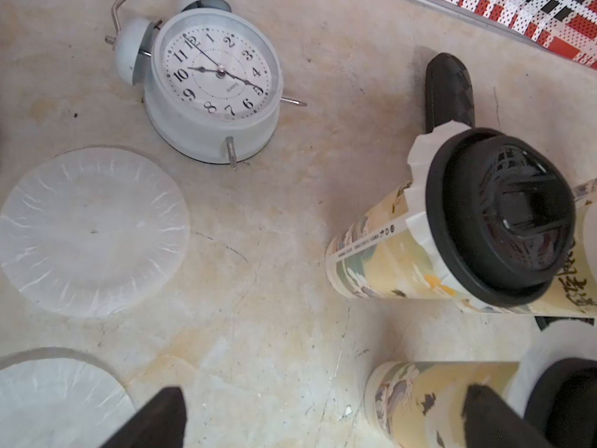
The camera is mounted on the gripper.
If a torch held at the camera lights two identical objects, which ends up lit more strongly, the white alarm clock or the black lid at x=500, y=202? The black lid.
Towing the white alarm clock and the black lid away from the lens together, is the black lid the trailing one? Yes.
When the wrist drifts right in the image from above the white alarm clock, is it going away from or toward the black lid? Toward.
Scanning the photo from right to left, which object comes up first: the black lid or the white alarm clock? The black lid.
